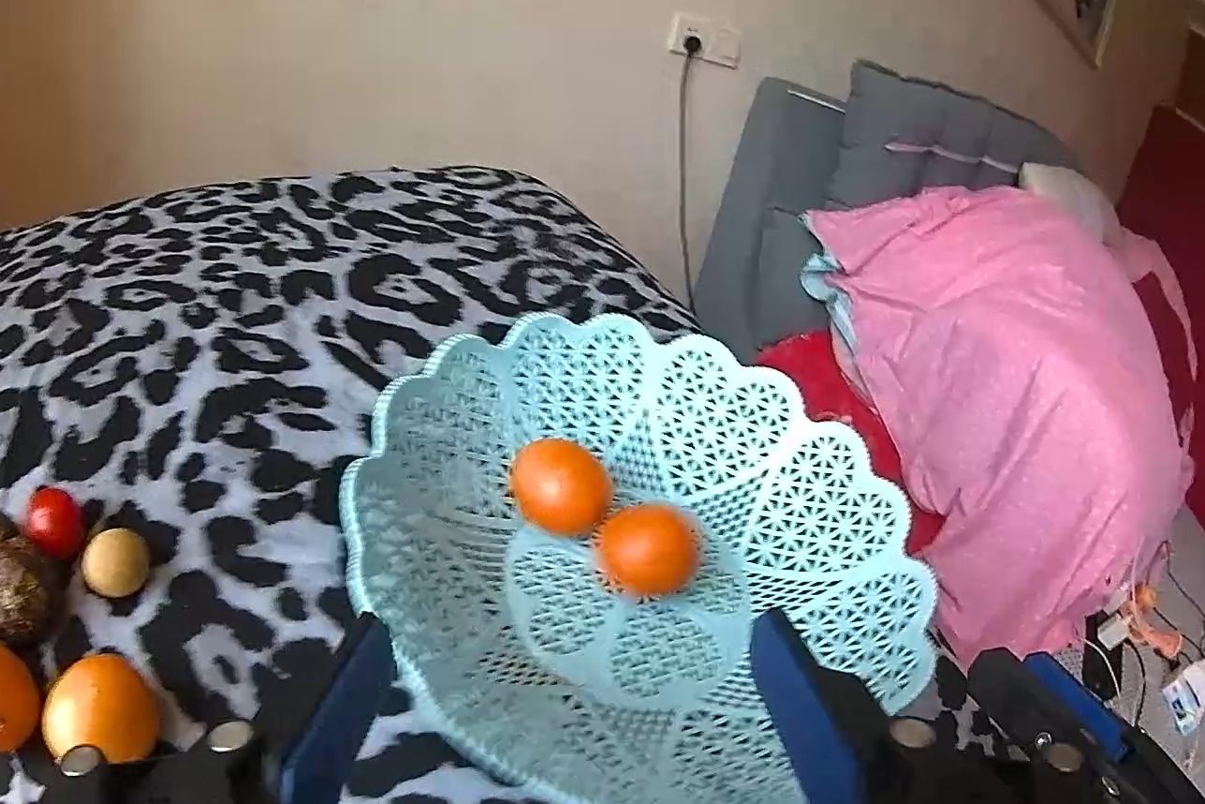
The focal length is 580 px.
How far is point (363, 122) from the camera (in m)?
0.93
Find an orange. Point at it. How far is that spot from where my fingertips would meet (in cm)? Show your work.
Where the fingertips would meet: pixel (568, 616), depth ≈ 13.1 cm
Orange: pixel (558, 483), depth ≈ 21.9 cm
Ahead = object depth − fingertip depth = 21.9 − 13.1 = 8.8 cm
Right of the fingertips ≈ -0.4 cm
Down from the fingertips ≈ -2.8 cm
Straight-line distance = √(ahead² + right² + down²) = √(8.8² + (-0.4)² + (-2.8)²) = 9.2 cm
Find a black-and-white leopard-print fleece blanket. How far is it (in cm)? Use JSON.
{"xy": [189, 355], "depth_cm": 25.3}
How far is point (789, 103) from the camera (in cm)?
103.1
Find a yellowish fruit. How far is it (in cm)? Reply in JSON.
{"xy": [116, 558], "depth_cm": 16.2}
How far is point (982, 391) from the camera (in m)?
0.77
